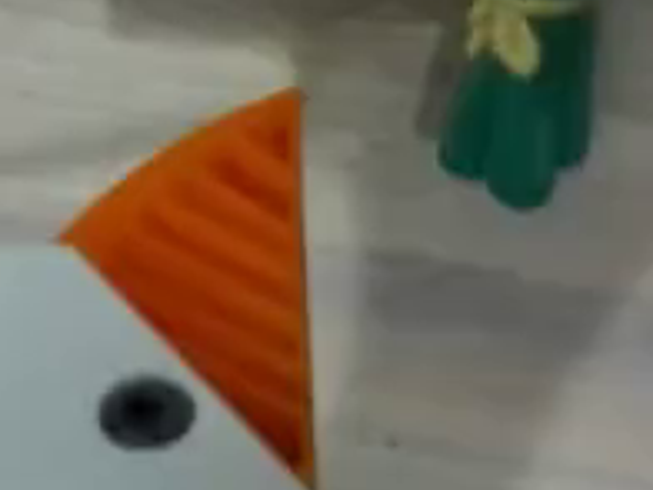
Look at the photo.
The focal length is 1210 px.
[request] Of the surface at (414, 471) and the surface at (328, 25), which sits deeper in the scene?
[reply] surface at (414, 471)
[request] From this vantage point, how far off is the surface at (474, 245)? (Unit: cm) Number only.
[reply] 26.5
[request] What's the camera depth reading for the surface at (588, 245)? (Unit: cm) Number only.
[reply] 26.5
